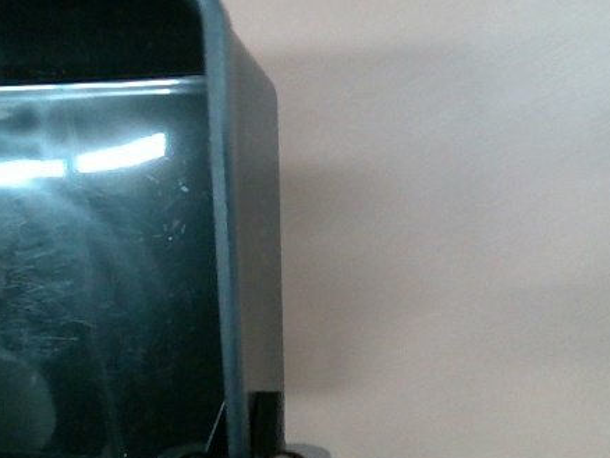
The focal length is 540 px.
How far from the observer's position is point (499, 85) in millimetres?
232

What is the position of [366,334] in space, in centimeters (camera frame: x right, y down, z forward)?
(2.9, 4.9, 25.3)

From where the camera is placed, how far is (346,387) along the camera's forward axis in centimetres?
25.7

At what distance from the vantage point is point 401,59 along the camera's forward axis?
234 millimetres

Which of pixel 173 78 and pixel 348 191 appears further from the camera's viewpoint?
pixel 348 191

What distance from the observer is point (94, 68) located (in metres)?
0.193

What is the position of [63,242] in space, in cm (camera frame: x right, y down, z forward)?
(-10.3, 0.6, 22.7)

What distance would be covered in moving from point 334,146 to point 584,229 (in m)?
0.114

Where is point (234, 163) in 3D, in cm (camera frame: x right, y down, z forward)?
(-1.4, -1.3, 10.7)

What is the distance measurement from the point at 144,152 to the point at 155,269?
49mm

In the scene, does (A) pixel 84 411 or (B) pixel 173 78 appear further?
(A) pixel 84 411

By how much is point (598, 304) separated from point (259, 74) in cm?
19.0

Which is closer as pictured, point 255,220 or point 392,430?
point 255,220

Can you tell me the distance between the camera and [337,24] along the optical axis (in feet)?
0.771

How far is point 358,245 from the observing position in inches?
9.74

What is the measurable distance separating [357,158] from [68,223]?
0.420 ft

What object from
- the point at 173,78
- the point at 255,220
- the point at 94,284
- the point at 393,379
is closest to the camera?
the point at 255,220

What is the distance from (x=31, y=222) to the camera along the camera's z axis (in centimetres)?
22.7

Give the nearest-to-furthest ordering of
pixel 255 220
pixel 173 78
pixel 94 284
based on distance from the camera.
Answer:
pixel 255 220 → pixel 173 78 → pixel 94 284

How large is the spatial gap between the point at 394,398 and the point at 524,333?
66 mm

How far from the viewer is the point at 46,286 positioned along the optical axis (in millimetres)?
232

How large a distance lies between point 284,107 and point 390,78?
0.158 feet

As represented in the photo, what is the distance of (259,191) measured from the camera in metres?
0.137
